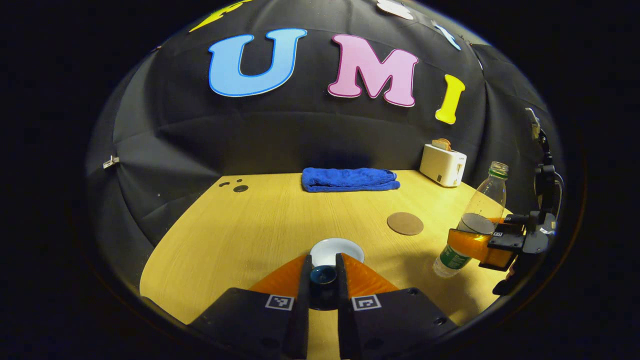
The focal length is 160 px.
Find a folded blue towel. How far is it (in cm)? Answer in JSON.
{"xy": [350, 179], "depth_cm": 60.5}
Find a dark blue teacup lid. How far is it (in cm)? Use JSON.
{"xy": [323, 275], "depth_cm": 10.6}
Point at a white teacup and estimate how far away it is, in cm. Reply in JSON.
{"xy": [336, 249], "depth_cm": 24.9}
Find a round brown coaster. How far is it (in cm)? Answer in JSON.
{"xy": [405, 223], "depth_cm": 35.7}
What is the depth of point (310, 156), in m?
0.616
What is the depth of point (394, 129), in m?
0.577
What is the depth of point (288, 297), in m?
0.065
